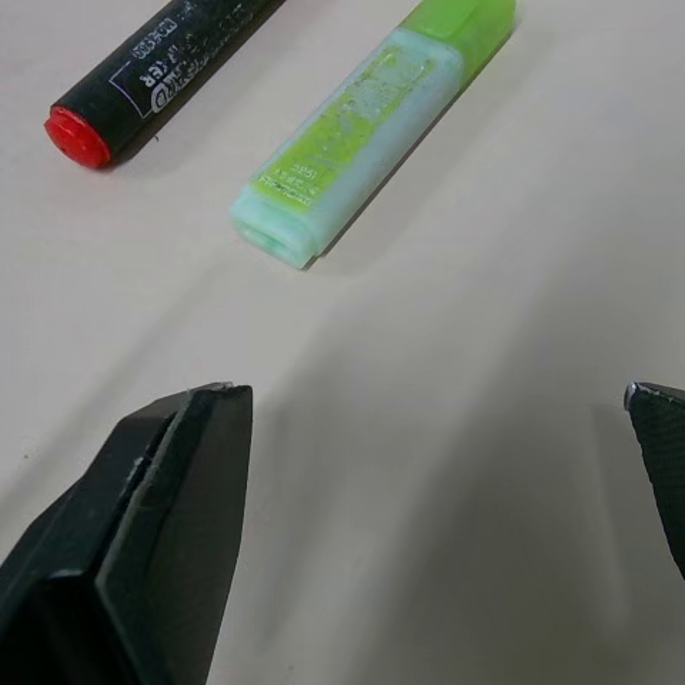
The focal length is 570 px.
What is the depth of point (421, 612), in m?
0.10
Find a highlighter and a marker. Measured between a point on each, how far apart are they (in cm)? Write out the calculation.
Highlighter: at (323, 174), depth ≈ 13.2 cm
Marker: at (97, 117), depth ≈ 14.3 cm
Gap in the image plane ≈ 6.2 cm
Depth gap = 14.3 − 13.2 = 1.1 cm
Straight-line distance = √(gap in the image plane² + depth gap²) = √(6.2² + 1.1²) = 6.3 cm
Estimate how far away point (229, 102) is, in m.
0.17
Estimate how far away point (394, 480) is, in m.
0.11
